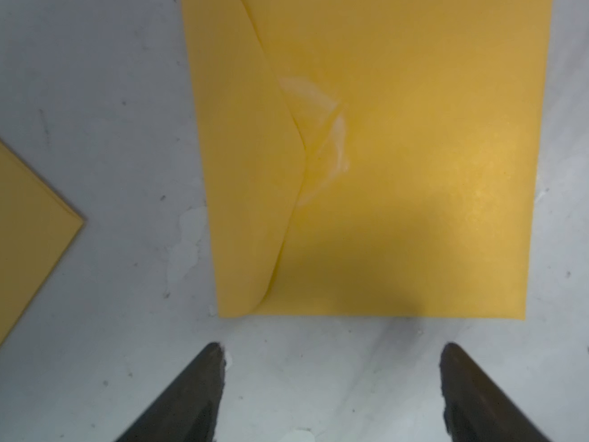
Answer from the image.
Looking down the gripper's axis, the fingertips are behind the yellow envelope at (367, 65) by 1.5 in.
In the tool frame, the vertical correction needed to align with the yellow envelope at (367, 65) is 3.1 in up.
